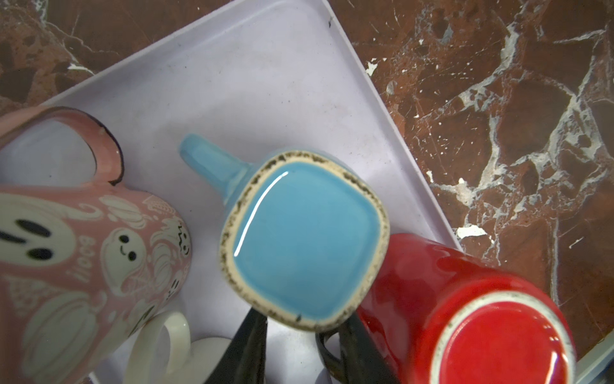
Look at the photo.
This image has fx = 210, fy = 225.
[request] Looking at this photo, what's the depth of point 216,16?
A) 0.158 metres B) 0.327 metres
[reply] A
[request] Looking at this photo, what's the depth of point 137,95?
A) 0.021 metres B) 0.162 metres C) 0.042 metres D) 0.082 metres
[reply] B
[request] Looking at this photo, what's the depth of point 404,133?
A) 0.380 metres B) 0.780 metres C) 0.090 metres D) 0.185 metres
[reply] D
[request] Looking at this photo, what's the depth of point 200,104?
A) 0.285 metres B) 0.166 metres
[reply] B
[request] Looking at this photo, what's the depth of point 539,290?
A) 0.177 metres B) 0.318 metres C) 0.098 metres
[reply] C
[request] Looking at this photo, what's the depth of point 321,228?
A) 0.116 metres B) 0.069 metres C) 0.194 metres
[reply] B
